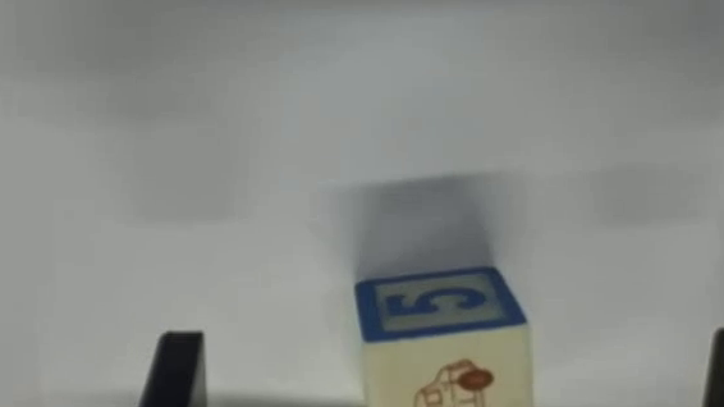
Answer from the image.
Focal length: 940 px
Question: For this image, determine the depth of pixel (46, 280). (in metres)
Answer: 0.189

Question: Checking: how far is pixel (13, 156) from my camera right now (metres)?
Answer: 0.181

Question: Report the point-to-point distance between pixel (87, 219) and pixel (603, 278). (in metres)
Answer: 0.106

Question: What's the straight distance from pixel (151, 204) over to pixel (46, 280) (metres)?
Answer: 0.028

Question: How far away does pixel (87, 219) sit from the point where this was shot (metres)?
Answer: 0.186

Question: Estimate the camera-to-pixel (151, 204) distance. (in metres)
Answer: 0.186

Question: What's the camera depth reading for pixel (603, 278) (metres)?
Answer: 0.198

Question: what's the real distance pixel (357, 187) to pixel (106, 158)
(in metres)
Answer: 0.050

